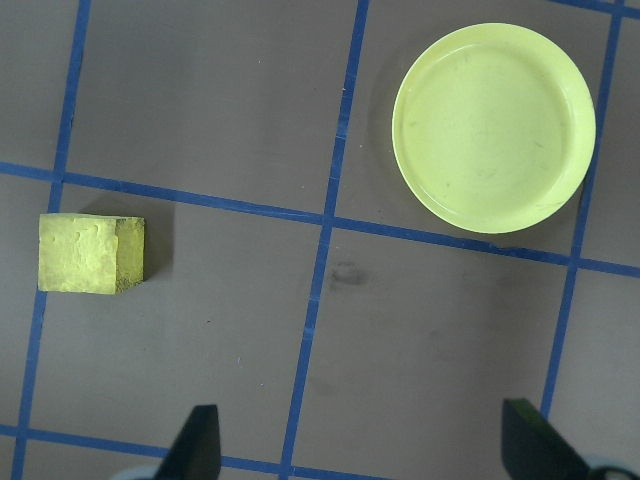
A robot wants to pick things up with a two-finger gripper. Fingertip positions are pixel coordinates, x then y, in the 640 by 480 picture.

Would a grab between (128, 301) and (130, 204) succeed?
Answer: Yes

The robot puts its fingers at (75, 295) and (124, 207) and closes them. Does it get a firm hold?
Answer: Yes

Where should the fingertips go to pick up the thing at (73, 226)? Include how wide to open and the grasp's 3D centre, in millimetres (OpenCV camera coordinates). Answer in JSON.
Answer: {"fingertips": [[96, 299], [100, 203]], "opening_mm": 81, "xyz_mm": [-190, 11, 389]}

